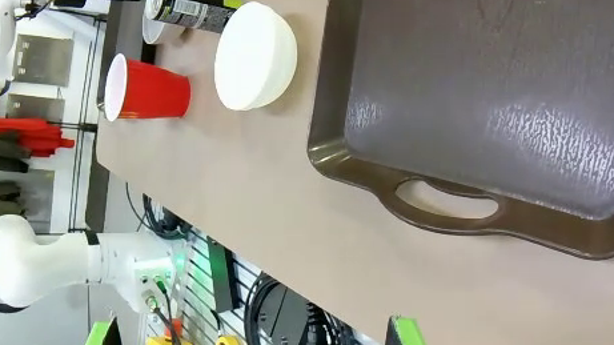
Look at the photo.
Query: Confirm or deny: the red cup seen at (x=141, y=89) is wider than 20 cm.
Result: No
Query: Guess the length of the red cup seen at (x=141, y=89). No need to be exact. Answer in a sentence.
Result: In real life, the red cup seen at (x=141, y=89) is about 13 cm long.
Query: How far into the scene is the tray seen at (x=494, y=29), counting from the camera? No need to be exact. Answer in a sentence.
Result: The photo places the tray seen at (x=494, y=29) at a depth of 29 cm.
Query: Which is the far one, the white bowl seen at (x=257, y=48) or the red cup seen at (x=141, y=89)? Answer in a sentence.
Result: Of the white bowl seen at (x=257, y=48) and the red cup seen at (x=141, y=89), the one farther from the camera is the red cup.
